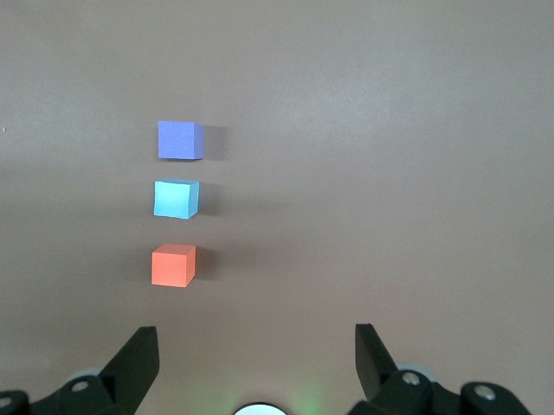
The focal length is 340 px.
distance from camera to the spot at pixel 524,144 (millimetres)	586
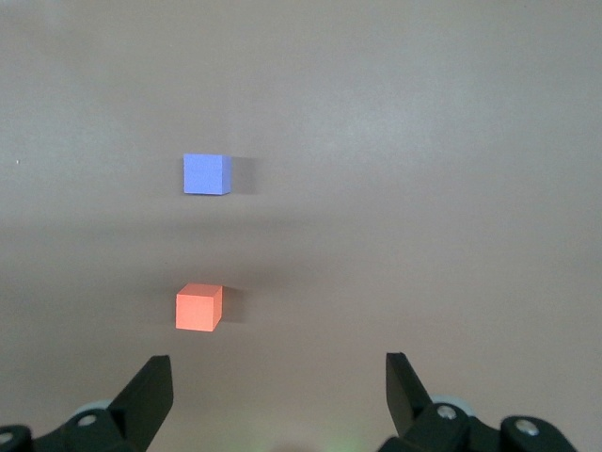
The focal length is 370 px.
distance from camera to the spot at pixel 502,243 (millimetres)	618
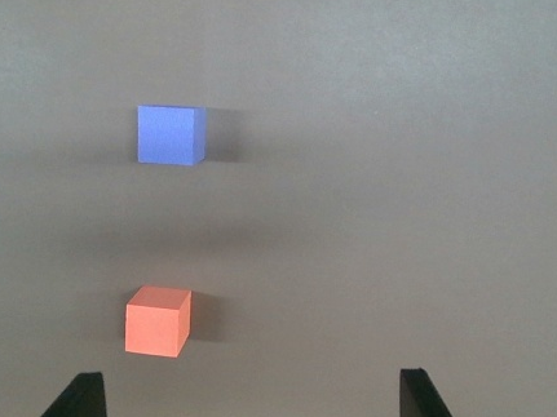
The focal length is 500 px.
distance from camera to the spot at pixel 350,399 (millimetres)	650
